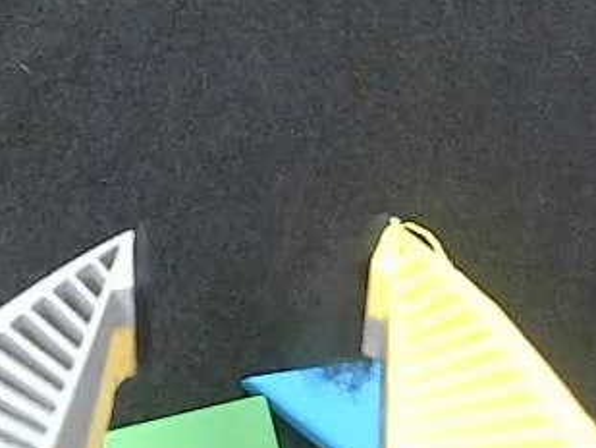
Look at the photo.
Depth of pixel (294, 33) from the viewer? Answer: 0.217 metres
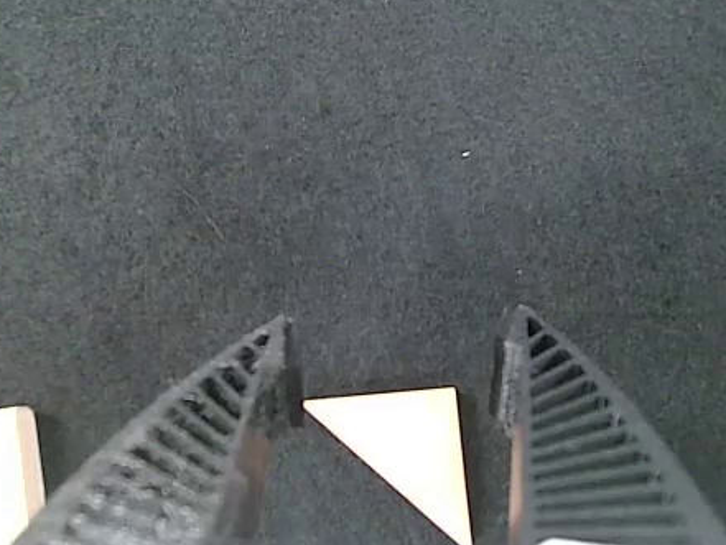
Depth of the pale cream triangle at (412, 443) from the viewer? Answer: 0.169 metres
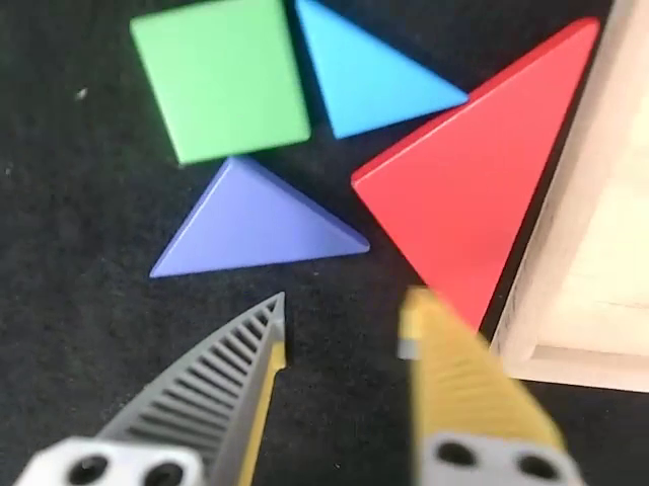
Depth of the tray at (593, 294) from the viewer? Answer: 0.149 metres
